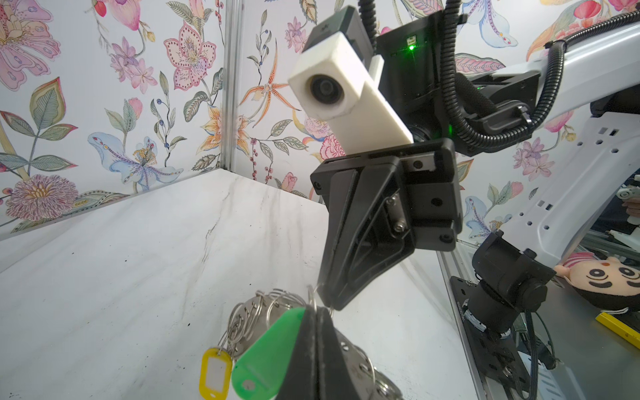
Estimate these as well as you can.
(1) In terms of distance from the camera, does the spot at pixel (55, 226) exceed the spot at pixel (192, 197)?
[A] No
[B] Yes
Solution: A
(2) I want the one farther from the camera, the spot at pixel (491, 195) or the spot at pixel (524, 275).
[A] the spot at pixel (491, 195)
[B] the spot at pixel (524, 275)
Solution: A
(3) Could you estimate how far the spot at pixel (434, 332) is from the camera?
[A] 8.5 inches
[B] 14.1 inches
Solution: B
(4) I want to know how far the spot at pixel (101, 214) is from the camera.
[A] 27.6 inches
[B] 6.9 inches
[C] 17.4 inches
[D] 11.0 inches
Solution: C
